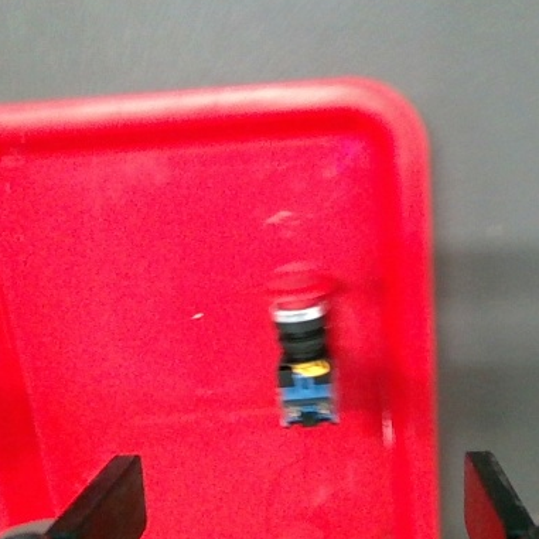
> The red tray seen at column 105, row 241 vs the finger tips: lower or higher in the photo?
Higher
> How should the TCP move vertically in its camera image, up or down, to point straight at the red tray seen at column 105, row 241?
Up
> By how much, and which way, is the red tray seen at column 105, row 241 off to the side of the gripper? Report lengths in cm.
Left 12 cm
